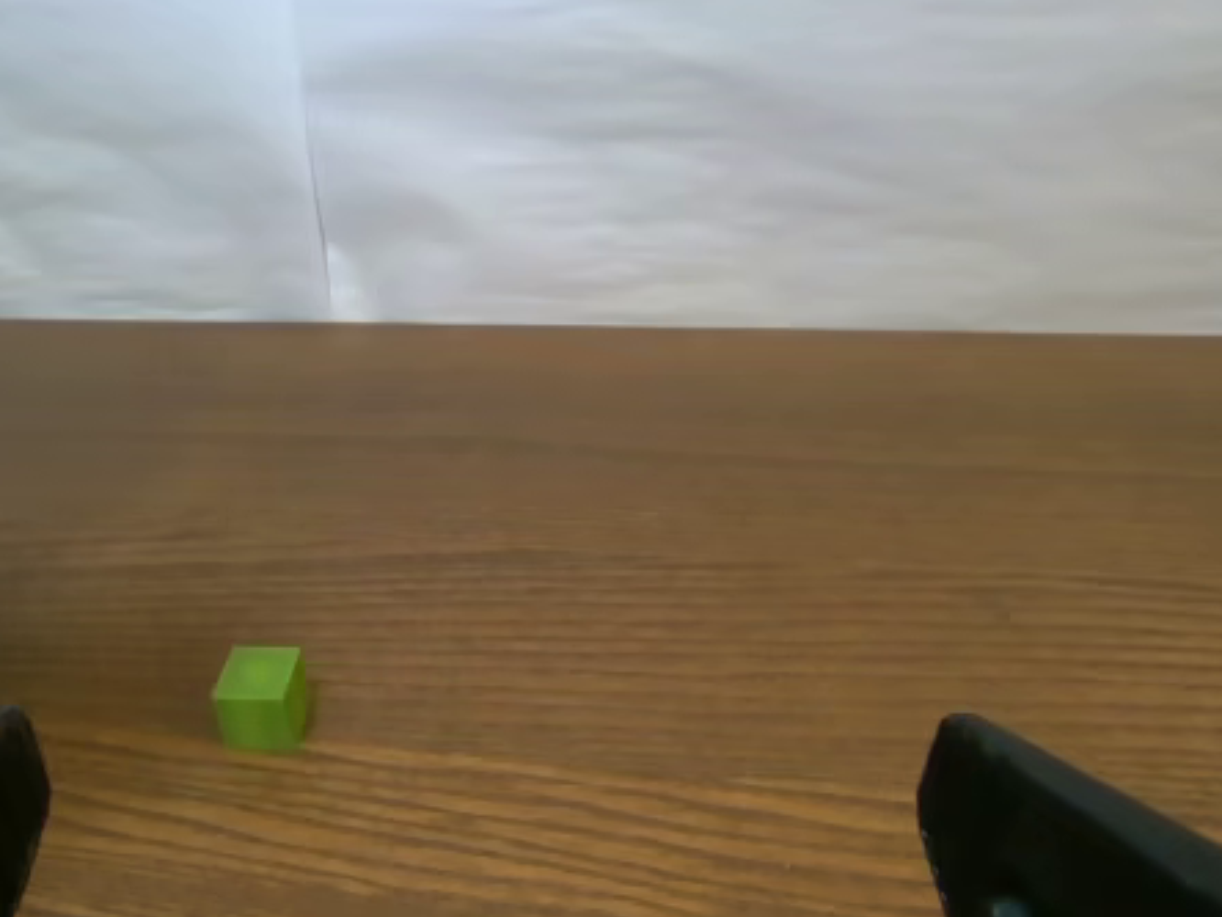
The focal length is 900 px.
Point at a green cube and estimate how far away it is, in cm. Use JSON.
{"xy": [265, 692], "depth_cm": 32.2}
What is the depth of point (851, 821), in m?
0.290
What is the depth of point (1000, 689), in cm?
33.5
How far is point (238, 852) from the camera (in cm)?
29.1
